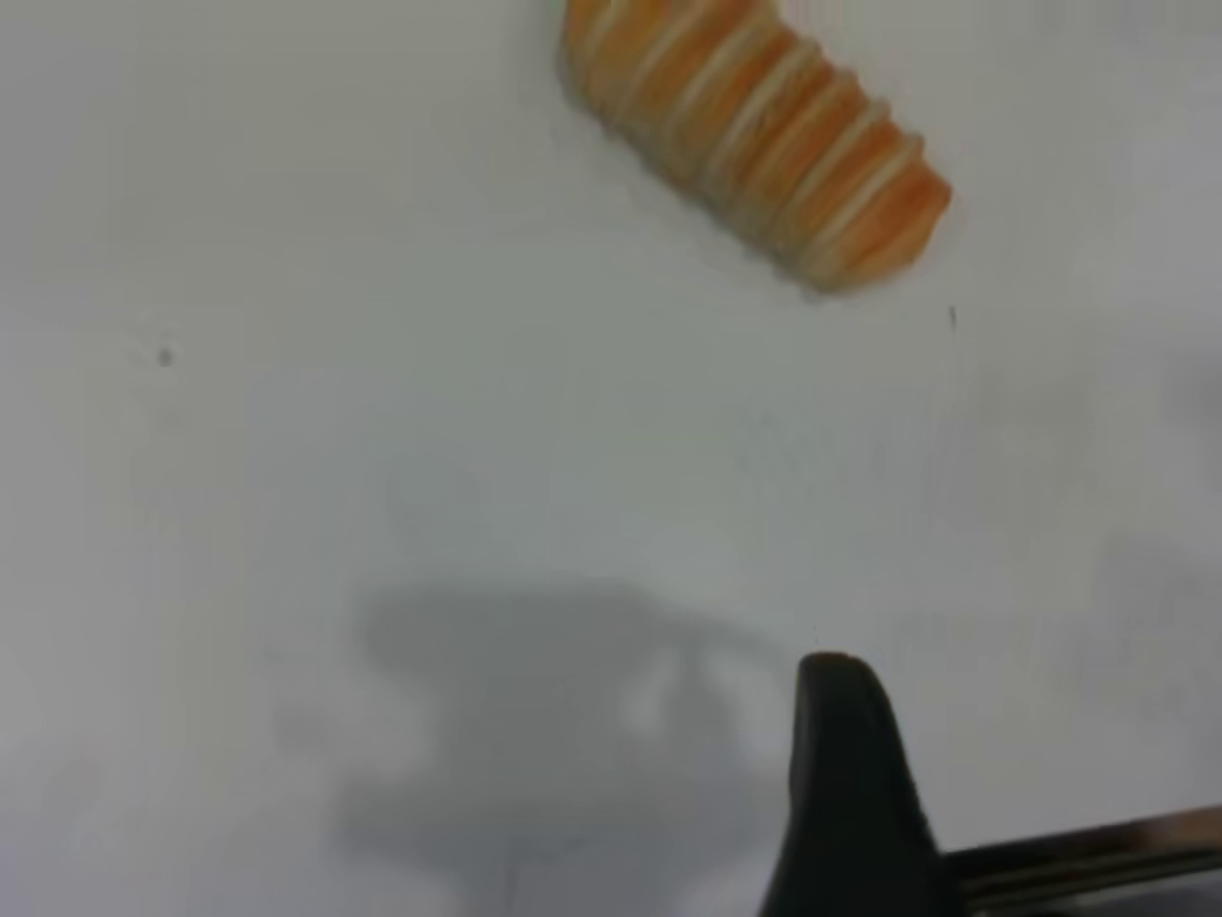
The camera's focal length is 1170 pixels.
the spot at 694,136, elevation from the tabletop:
3.4 centimeters.
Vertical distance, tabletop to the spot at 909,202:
4.1 centimeters.
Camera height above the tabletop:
39.8 centimeters.
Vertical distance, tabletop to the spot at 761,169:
3.9 centimeters.
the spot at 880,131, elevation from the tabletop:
4.1 centimeters.
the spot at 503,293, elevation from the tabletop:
0.0 centimeters.
